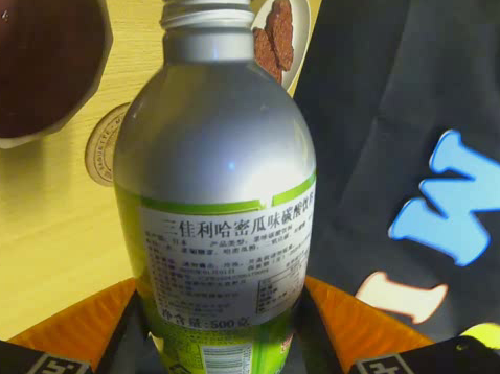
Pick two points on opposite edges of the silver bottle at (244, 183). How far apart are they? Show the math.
Real size: about 5.7 cm
Endpoints: (113, 183), (315, 183)
Size in the image = 315 - 113 = 202 px
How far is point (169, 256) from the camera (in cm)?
9.0
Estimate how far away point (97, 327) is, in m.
0.096
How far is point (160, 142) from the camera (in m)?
0.083
